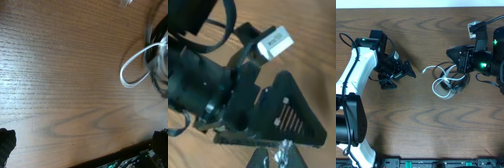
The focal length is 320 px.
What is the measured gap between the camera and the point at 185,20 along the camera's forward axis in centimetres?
28.2

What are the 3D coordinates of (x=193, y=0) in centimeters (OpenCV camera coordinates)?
(-5.2, -7.4, 28.2)

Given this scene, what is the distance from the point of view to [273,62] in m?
0.563

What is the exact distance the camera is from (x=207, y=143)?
0.612 metres

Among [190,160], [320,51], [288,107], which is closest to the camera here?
[288,107]

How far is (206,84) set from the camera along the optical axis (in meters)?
0.293

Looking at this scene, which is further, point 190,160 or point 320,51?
point 190,160

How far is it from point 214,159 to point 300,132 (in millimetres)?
316

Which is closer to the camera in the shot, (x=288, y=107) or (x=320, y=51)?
(x=288, y=107)

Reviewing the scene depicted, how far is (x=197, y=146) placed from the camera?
62.8cm

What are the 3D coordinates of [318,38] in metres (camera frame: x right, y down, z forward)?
(0.108, -0.074, 0.510)

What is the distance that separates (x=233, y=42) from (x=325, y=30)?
0.213m

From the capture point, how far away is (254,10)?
643 millimetres

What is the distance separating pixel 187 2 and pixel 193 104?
9.0 centimetres

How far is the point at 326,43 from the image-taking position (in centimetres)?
49.7

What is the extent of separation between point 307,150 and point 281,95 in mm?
204

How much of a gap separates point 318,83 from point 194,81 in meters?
0.247

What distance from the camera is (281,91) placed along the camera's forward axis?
28.5cm

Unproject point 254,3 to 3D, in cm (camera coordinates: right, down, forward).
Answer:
(0.6, -16.6, 65.0)

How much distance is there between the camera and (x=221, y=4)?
2.388ft

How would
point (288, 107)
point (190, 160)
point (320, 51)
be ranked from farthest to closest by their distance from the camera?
point (190, 160), point (320, 51), point (288, 107)
